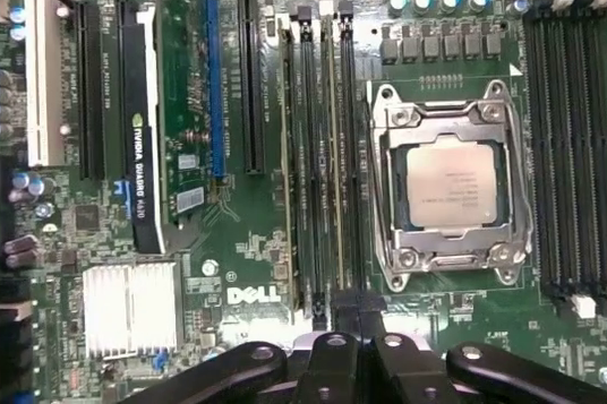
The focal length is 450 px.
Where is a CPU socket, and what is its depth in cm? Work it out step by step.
Location: (451, 206)
Edge pixels: (444, 102), (454, 269)
Apparent span = √((454 − 444)² + (269 − 102)²) = 167 px
Actual span ≈ 8.3 cm
Distance from the camera = focal length × actual span / apparent span = 450 × 8.3 / 167 = 22.4 cm
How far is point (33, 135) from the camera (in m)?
0.212
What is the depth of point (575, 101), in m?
0.224
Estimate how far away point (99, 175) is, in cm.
22.6
